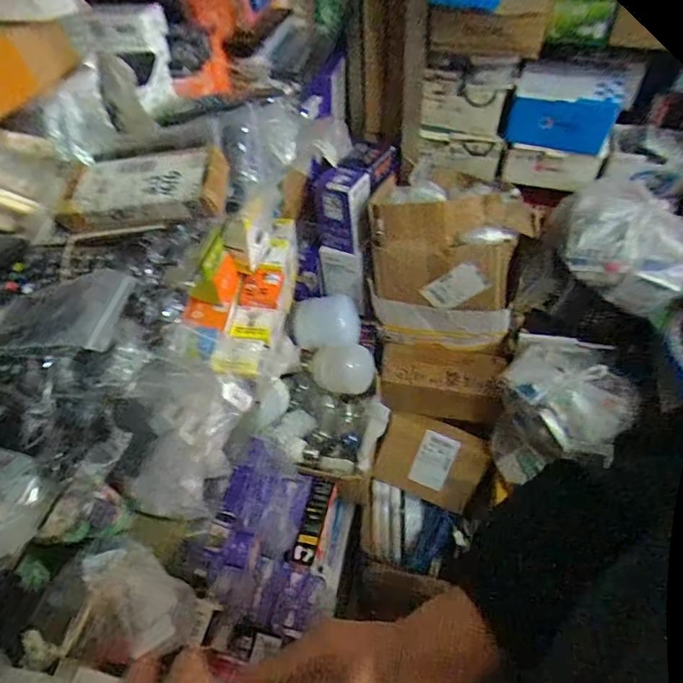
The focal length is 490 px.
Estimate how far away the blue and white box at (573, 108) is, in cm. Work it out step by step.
Endpoints: (513, 94), (633, 94)
Physical span ≈ 23.7 cm
Apparent span = 633 - 513 = 120 px
Depth = focal length · physical span / apparent span = 490 · 23.7 / 120 = 96.8 cm
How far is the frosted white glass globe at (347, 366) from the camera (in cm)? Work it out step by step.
Endpoints: (310, 370), (375, 370)
Physical span ≈ 13.6 cm
Apparent span = 375 - 310 = 65 px
Depth = focal length · physical span / apparent span = 490 · 13.6 / 65 = 102.5 cm
